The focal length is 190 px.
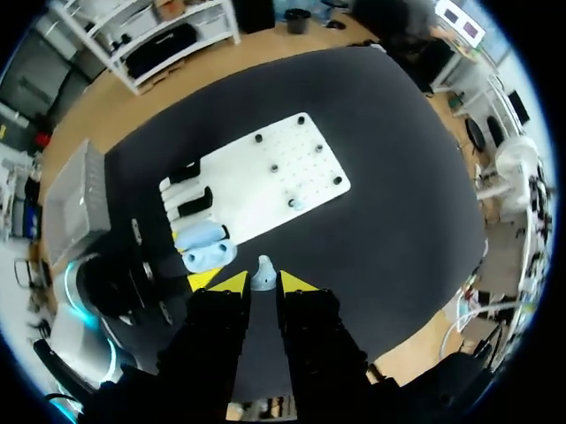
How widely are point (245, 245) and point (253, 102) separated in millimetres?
261

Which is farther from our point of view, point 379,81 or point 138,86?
point 138,86

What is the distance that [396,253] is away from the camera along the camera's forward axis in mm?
260

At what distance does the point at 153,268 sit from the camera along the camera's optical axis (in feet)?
0.926

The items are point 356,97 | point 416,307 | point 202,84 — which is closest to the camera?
point 416,307

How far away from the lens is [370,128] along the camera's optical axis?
0.297m

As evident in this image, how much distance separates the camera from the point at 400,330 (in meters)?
0.233

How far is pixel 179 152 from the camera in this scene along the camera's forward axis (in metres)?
0.314

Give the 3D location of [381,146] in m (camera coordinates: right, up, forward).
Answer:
(0.205, 0.111, 0.291)

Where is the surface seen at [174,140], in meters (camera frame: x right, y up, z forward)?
(-0.191, 0.132, 0.320)

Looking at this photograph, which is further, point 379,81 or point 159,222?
point 379,81

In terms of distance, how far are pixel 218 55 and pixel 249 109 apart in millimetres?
1649

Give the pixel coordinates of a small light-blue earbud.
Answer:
[263, 270]

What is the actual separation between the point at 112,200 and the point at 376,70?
2.318 feet

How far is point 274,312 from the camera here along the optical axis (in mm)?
260

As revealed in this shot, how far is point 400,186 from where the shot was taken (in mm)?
277

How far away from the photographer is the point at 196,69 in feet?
4.207

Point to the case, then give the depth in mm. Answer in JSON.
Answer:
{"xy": [204, 246], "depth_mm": 159}

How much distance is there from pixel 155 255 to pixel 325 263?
29.3cm
